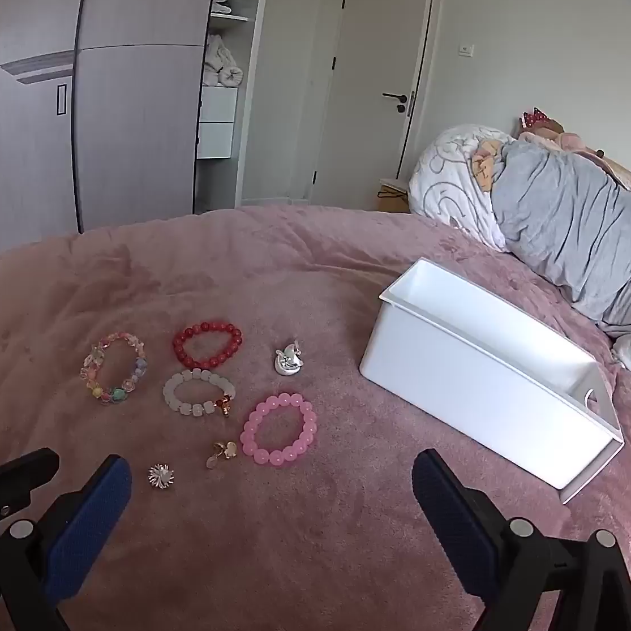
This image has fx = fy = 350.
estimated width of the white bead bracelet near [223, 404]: 67 millimeters
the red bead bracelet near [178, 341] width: 73 millimeters
